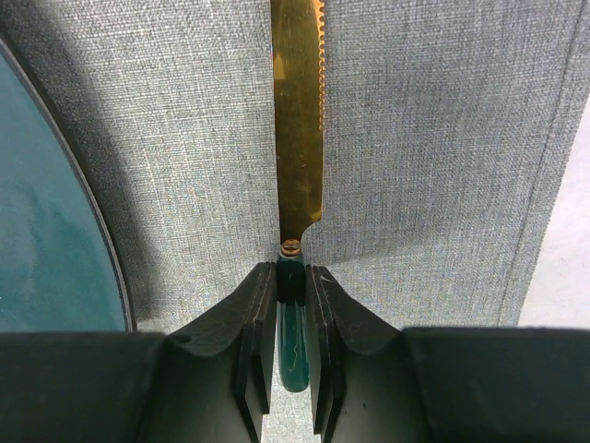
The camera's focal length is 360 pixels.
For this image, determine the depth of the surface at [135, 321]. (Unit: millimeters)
176 mm
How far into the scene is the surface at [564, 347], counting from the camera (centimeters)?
3.2 cm
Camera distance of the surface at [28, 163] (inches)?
4.9 in
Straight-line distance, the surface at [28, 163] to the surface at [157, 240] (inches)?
2.1 in
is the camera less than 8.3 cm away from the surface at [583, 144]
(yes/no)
No
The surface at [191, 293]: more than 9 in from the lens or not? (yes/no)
No
